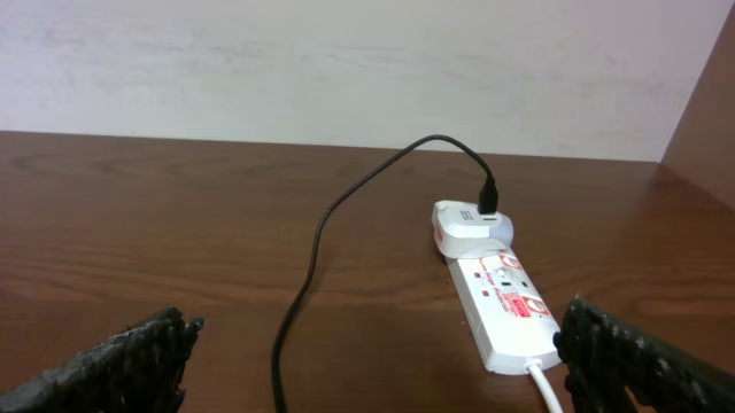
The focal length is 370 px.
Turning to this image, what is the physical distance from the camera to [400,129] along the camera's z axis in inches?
23.99

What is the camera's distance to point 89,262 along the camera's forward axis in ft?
1.122

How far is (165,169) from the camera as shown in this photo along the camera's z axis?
505mm

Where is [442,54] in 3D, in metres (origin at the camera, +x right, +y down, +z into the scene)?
(0.116, -0.222, 0.549)

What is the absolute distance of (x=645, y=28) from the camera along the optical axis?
0.532m

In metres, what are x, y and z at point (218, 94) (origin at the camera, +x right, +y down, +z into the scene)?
(-0.224, -0.170, 0.573)

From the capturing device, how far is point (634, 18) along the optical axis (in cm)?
52.6

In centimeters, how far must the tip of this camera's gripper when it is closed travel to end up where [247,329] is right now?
22.3

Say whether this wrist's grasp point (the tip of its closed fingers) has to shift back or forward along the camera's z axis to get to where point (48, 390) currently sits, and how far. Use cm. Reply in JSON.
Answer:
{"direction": "back", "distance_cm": 3.3}

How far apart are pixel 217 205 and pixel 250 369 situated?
0.229 m

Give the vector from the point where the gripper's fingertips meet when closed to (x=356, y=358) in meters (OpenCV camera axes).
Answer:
(-0.005, 0.078, 0.178)

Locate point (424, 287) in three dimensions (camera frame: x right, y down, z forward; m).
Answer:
(0.056, 0.076, 0.344)

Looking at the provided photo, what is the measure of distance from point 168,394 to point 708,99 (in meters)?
0.771

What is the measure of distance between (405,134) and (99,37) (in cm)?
47.0

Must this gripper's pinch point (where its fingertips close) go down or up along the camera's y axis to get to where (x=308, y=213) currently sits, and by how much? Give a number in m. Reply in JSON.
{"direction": "up", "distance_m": 0.024}

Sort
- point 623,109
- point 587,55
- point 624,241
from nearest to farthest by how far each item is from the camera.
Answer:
point 624,241
point 587,55
point 623,109

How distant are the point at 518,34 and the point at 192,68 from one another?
0.481m

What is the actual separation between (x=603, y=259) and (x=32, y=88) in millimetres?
805

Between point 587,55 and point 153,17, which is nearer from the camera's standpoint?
point 153,17

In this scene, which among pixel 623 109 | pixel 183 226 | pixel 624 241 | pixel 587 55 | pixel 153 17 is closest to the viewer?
pixel 183 226

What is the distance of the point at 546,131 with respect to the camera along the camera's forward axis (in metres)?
0.614

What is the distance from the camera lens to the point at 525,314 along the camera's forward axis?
285 mm

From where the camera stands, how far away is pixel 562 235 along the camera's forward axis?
43.4 cm

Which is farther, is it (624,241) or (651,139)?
(651,139)

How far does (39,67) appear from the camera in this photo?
1.764 ft

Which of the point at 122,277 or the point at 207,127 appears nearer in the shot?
the point at 122,277

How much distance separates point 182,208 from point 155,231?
0.158ft
